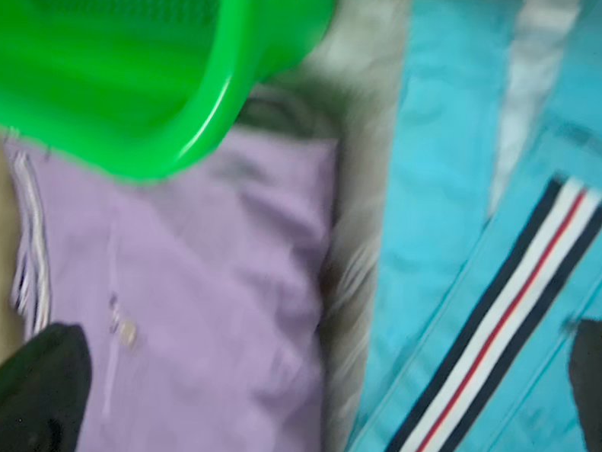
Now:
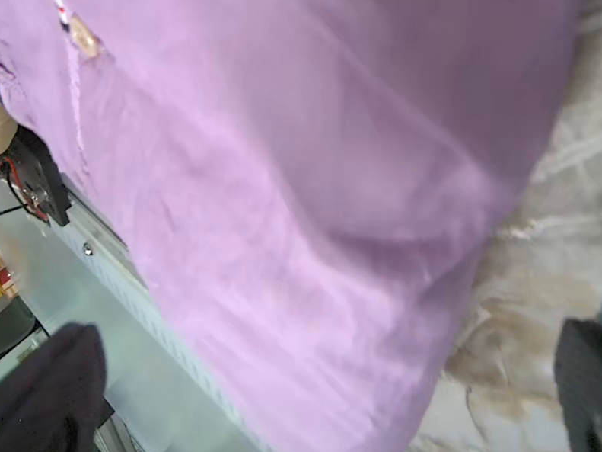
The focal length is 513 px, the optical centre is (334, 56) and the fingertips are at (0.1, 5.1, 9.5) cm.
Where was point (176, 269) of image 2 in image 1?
out of view
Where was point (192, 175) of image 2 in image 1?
[187, 399]
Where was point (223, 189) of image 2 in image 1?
[203, 400]
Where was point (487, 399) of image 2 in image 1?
out of view
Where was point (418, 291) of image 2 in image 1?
[283, 420]
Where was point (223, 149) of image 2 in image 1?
[205, 376]
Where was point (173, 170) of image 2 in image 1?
[174, 401]
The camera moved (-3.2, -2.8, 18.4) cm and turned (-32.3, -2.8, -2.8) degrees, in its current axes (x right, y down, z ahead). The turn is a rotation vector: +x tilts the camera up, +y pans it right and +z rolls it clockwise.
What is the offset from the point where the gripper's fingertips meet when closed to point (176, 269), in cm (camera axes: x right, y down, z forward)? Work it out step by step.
Same point in image 1: out of view, so can't triangulate
Depth ≈ 15.6 cm
Right of the camera ≈ -4.8 cm
Down from the camera ≈ 6.0 cm
From the fingertips = (right, down, depth) − fingertips = (-4.8, 6.0, 15.6) − (0.1, 5.1, 9.5) = (-4.9, 0.9, 6.1) cm
If I closed now, would that point be between the fingertips? no
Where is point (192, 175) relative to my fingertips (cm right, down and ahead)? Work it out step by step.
Same point in image 1: (187, 399)
Lens distortion: small, but non-square pixels can throw off triangulation
Depth ≈ 13.5 cm
Right of the camera ≈ -3.7 cm
Down from the camera ≈ 2.9 cm
From the fingertips = (right, down, depth) − fingertips = (-3.7, 2.9, 13.5) − (0.1, 5.1, 9.5) = (-3.8, -2.2, 4.0) cm
If I closed now, would that point be between the fingertips? no
